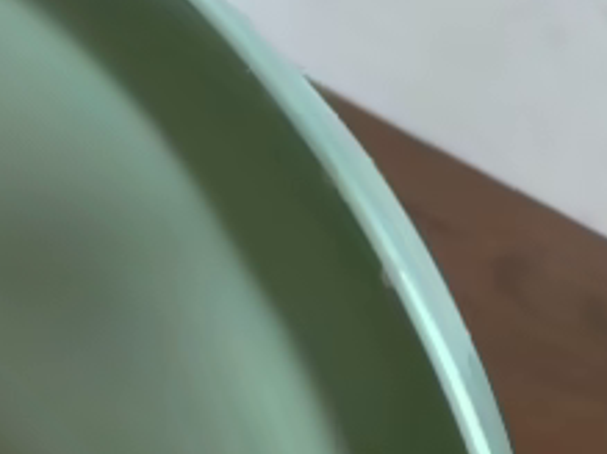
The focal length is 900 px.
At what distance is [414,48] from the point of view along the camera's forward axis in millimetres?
509

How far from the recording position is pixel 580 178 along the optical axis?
0.59 m

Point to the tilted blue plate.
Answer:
(45,358)

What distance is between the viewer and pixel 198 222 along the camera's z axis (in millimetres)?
128

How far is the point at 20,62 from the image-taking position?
135 millimetres

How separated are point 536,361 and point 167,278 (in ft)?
1.42

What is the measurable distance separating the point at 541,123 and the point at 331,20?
0.15 metres

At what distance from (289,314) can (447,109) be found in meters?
0.44

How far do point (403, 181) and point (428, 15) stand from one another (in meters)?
0.11

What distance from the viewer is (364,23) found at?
497 millimetres

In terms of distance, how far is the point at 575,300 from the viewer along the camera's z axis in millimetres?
595

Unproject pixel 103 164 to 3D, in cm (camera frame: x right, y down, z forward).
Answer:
(-2.6, -0.8, 13.4)

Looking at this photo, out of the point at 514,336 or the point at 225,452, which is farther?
the point at 514,336

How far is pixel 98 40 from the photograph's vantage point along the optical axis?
0.423 feet

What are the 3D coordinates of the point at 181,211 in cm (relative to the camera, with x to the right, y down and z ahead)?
(-1.6, -0.2, 12.9)

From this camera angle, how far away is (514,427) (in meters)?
0.48
